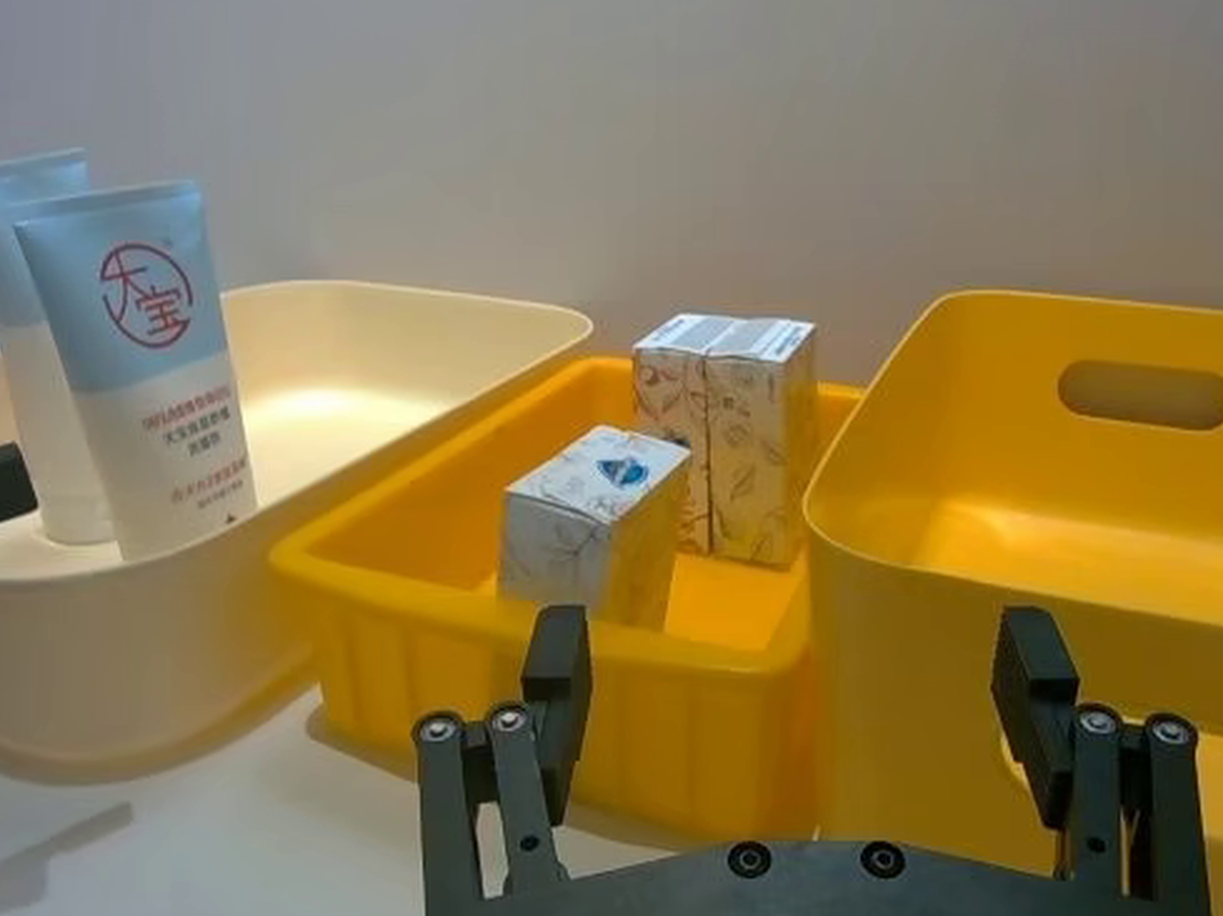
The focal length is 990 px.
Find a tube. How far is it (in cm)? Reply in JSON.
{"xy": [121, 266], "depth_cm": 34.4}
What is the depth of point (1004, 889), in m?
0.117
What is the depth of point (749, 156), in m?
0.513
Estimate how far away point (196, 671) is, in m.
0.324
